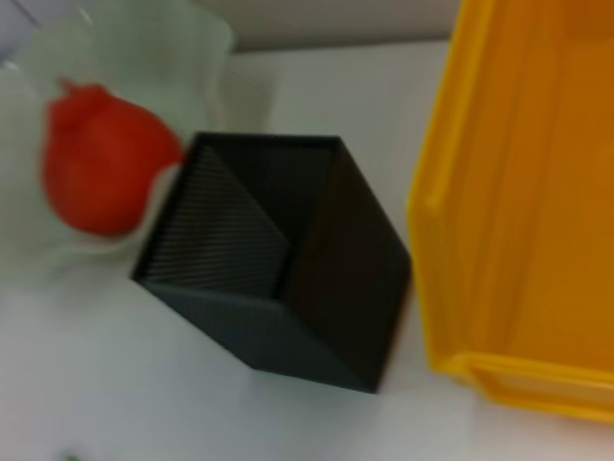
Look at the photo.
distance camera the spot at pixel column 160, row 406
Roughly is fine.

0.38 metres

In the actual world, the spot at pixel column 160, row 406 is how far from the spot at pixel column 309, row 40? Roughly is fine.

0.26 metres

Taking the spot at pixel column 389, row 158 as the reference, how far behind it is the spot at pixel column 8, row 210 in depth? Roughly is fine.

0.07 metres

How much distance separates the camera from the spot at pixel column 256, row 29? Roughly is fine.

0.50 metres

